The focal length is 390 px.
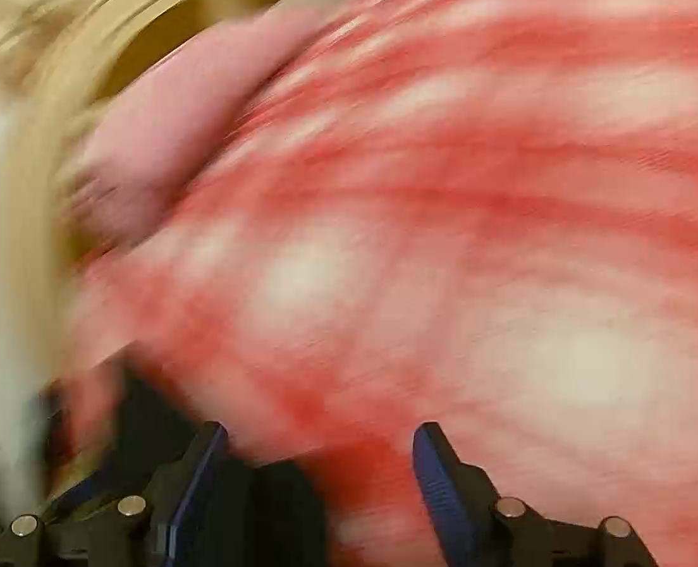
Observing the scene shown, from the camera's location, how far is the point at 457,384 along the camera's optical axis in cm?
10.0

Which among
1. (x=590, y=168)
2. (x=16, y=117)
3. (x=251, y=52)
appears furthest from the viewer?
(x=16, y=117)

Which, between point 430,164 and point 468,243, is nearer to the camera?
point 468,243

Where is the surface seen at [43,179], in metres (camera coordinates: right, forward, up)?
(-0.701, 0.682, 0.272)

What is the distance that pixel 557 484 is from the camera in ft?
0.227

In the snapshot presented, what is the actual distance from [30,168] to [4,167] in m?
0.077

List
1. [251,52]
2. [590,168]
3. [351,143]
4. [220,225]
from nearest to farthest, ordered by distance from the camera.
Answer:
1. [590,168]
2. [351,143]
3. [220,225]
4. [251,52]

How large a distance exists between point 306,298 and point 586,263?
0.111m

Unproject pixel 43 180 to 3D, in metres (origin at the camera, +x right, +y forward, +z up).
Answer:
(-0.702, 0.682, 0.269)

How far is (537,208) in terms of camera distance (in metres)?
0.112

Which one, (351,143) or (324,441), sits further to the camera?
(351,143)

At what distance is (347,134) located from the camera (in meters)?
0.234

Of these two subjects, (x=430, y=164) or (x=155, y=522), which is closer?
(x=155, y=522)

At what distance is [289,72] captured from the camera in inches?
19.39

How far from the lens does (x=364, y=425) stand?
11.1 cm

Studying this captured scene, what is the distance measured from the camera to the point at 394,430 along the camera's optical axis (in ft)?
0.342

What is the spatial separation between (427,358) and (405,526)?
4.8 cm

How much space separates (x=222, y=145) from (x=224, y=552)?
0.497 meters

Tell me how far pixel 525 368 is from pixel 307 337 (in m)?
0.086

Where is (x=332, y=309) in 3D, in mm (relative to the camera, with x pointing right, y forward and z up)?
(-6, 149, -10)

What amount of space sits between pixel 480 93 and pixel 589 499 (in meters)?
0.170

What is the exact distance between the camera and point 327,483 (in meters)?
0.108

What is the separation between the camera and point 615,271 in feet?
0.282
